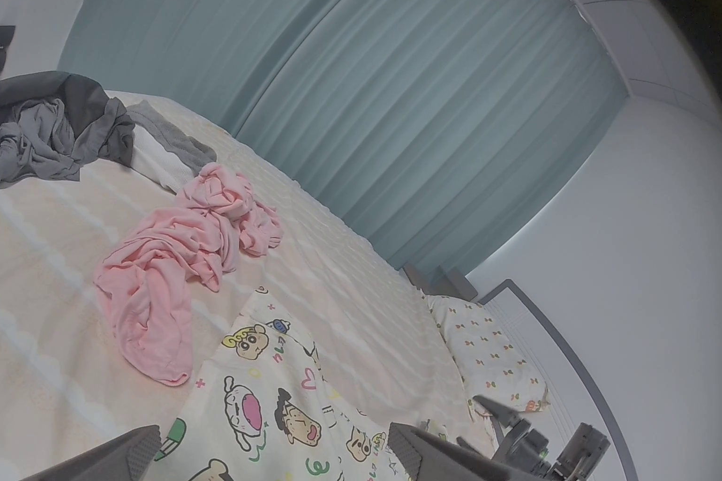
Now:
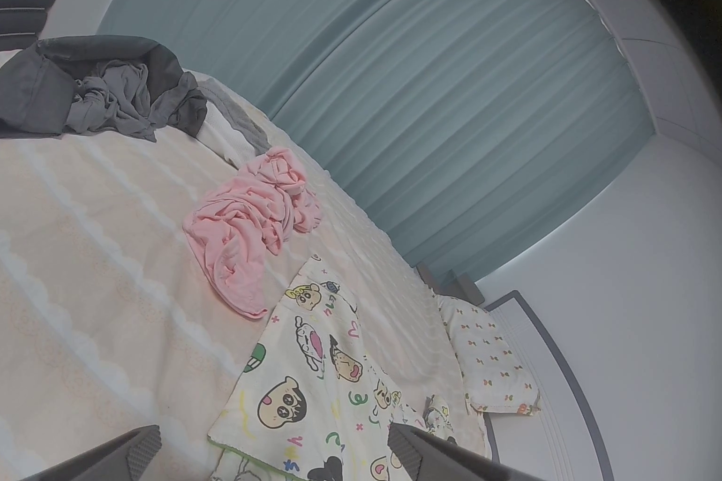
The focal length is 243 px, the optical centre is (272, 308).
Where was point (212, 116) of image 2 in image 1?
[142, 141]
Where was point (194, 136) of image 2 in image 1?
[128, 165]
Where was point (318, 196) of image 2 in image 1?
[279, 210]
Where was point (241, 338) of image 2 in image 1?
[156, 414]
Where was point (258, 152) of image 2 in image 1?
[195, 173]
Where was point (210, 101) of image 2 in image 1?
[139, 125]
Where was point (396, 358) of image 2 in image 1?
[380, 387]
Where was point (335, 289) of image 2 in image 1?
[284, 329]
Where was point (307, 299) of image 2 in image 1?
[251, 344]
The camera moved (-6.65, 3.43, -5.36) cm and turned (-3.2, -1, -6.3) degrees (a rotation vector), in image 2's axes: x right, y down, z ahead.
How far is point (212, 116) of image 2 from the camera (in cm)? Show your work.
Match in image 1: (142, 141)
Lens distortion: too large to triangulate
Depth ~ 36.8 cm
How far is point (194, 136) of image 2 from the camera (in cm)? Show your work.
Match in image 1: (128, 165)
Lens distortion: too large to triangulate
Depth ~ 39.4 cm
